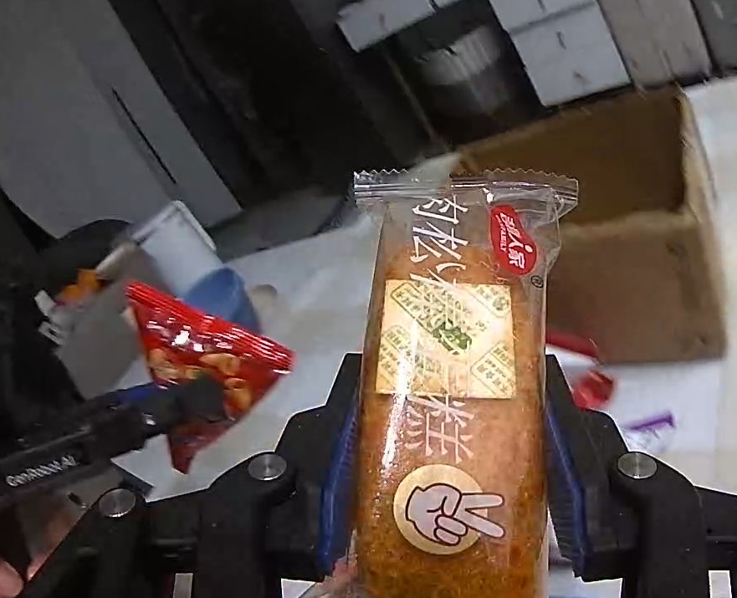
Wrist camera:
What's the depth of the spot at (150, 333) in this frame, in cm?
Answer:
26.2 centimeters
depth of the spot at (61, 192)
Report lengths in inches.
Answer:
132.9 inches
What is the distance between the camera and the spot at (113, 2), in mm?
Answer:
2849 millimeters
